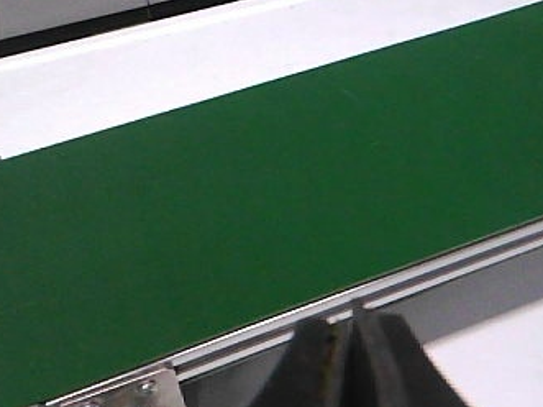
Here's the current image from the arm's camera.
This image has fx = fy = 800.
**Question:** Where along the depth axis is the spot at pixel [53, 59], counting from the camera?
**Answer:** 60 cm, roughly.

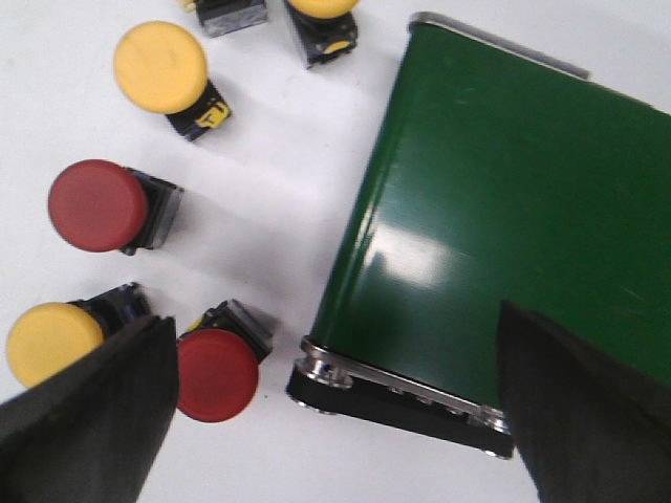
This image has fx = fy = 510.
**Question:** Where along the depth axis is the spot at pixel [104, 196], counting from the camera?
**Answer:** 21 cm, roughly.

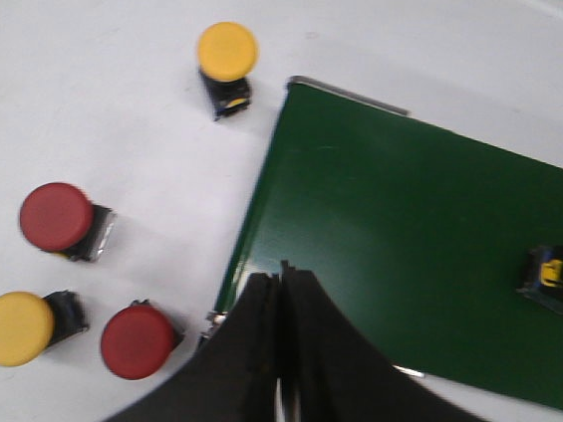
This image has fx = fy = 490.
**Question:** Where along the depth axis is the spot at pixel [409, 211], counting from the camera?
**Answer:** 30 cm, roughly.

